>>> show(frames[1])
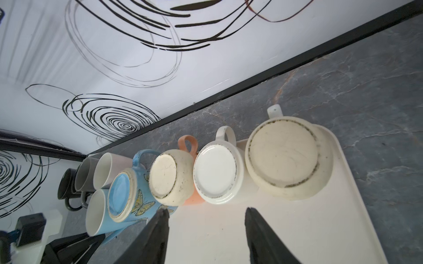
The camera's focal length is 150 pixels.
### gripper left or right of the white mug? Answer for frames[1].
right

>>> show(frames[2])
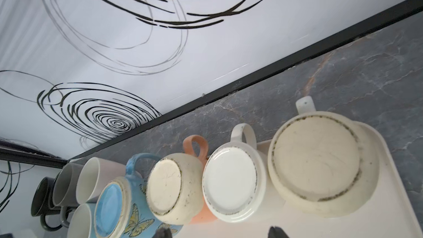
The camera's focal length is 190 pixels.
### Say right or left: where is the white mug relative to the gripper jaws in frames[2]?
left

